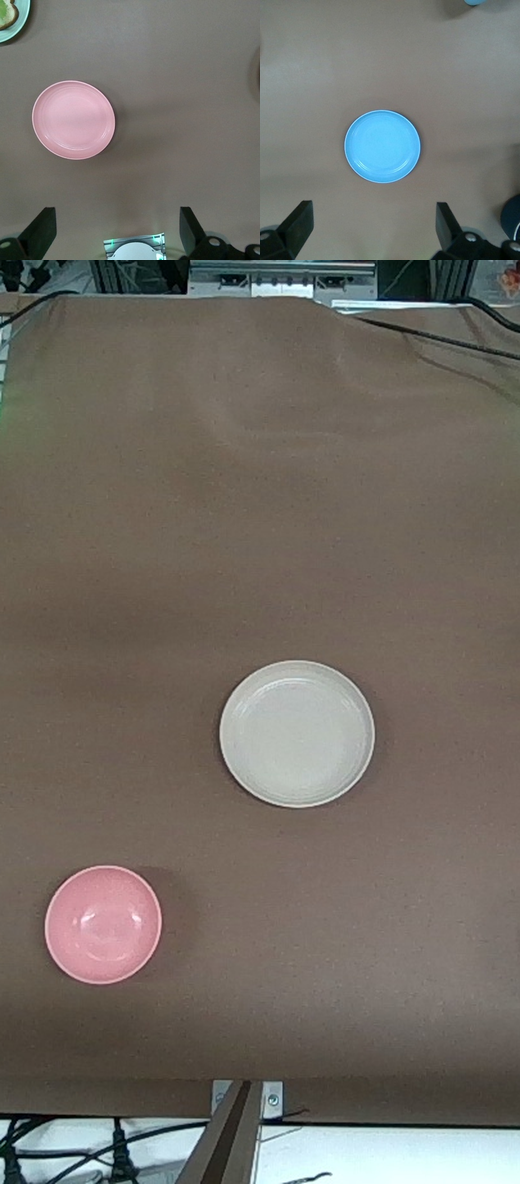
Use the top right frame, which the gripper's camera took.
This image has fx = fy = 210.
Query: Within 10 mm, is the end effector aimed at the blue plate at pixel 381,146?
[A] Yes
[B] No
Result: B
Query: Estimate how much forward motion is left before the fingertips come level with the blue plate at pixel 381,146.
[A] 401 mm
[B] 196 mm
[C] 95 mm
Result: A
